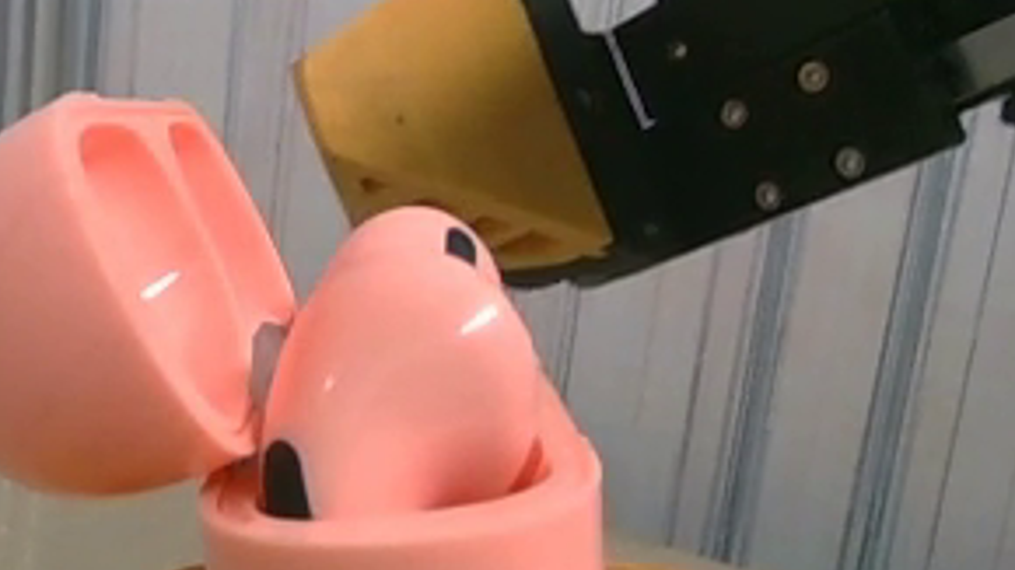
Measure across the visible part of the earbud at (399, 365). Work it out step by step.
Physical span: about 1.4 cm
Edge pixels: (278, 365), (537, 365)
Span in the image = 537 - 278 = 259 px
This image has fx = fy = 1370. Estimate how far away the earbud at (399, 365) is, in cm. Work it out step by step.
Depth = focal length * physical span / span in the image = 1370 * 1.4 / 259 = 7.4 cm
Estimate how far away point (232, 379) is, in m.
0.076
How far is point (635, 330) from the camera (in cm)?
77.9
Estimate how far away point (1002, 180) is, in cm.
69.4
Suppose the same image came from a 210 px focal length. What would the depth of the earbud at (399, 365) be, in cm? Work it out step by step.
Depth = focal length * physical span / span in the image = 210 * 1.4 / 259 = 1.1 cm
